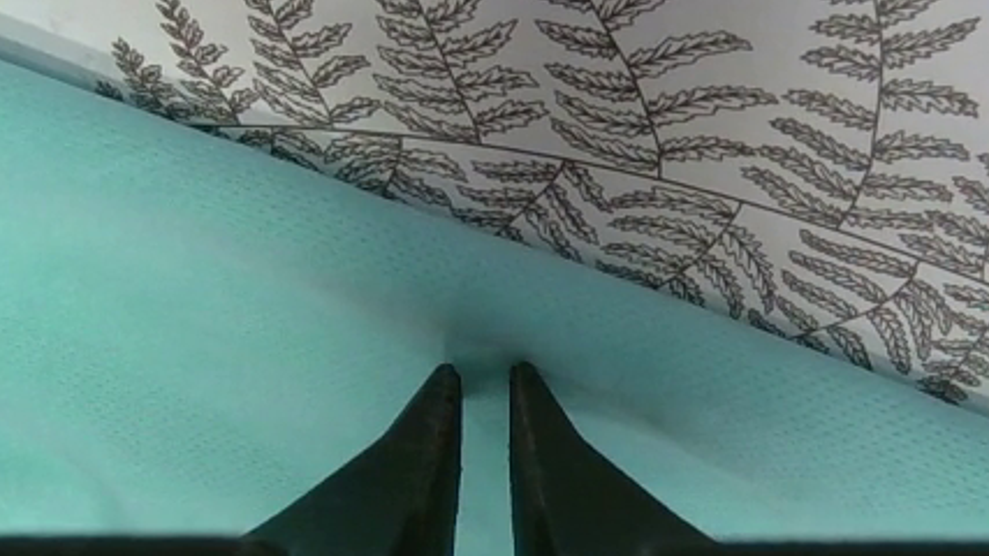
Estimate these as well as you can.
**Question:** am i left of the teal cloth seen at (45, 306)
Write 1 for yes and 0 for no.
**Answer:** 0

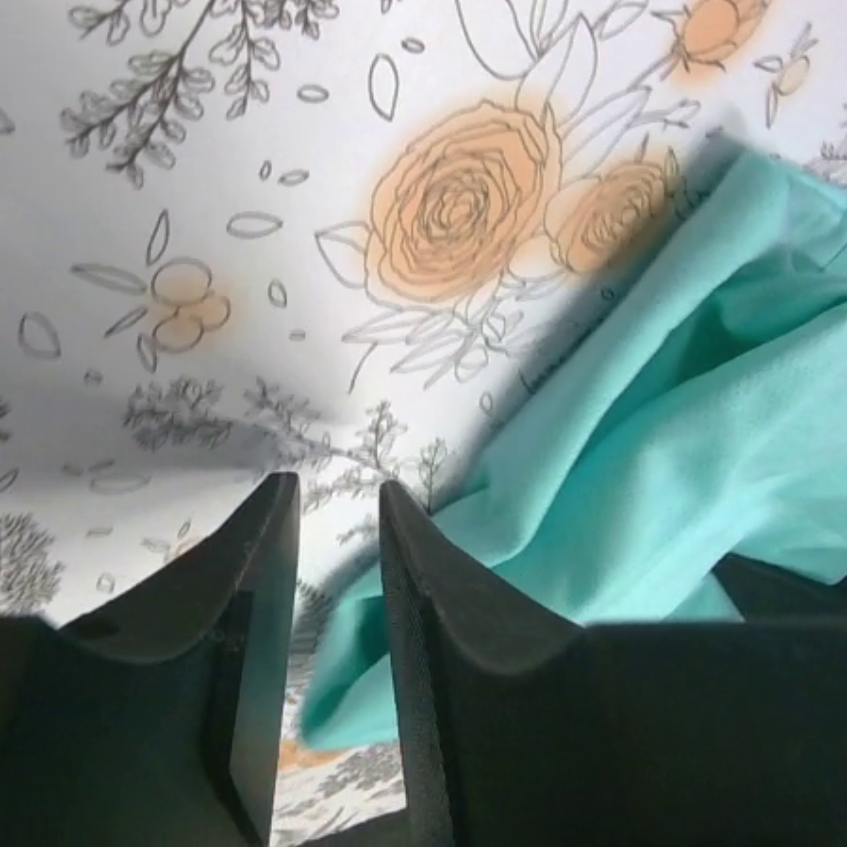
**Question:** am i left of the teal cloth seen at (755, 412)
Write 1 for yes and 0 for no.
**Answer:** 1

